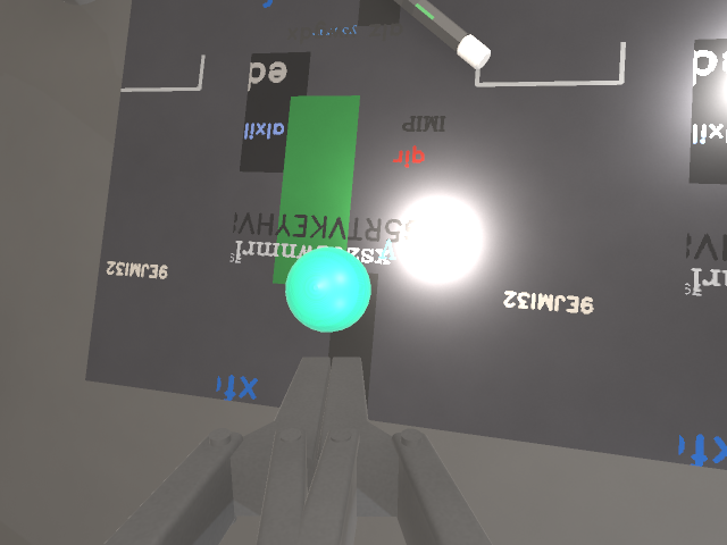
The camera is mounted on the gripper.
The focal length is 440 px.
(1) find the forward offset of the spot at (152, 266) from the fingertips along the tool axis
[A] 11.3 cm [B] 5.3 cm
Solution: [A]
(2) What distance is the ball at (327, 290) from the robot's fingertips?
[A] 3.2 cm [B] 8.7 cm [C] 2.0 cm [D] 5.3 cm
Solution: [D]
(3) What planar nudge makes the fingers point straight at the spot at (676, 267)?
[A] right by 15.0 cm; down by 2.3 cm [B] right by 15.0 cm; up by 2.3 cm [C] left by 15.0 cm; up by 2.3 cm [D] left by 15.0 cm; down by 2.3 cm
Solution: [B]
(4) Measure the gap from the fingertips to the spot at (245, 348).
[A] 17.8 cm [B] 10.6 cm
Solution: [B]
(5) The gripper must shift which way to line up with the spot at (152, 266), left or right?
[A] left [B] right
Solution: [A]
(6) How much more forward travel do the fingers need to be level with the spot at (676, 267)?
[A] 2.0 cm [B] 3.5 cm [C] 11.1 cm [D] 6.2 cm
Solution: [D]
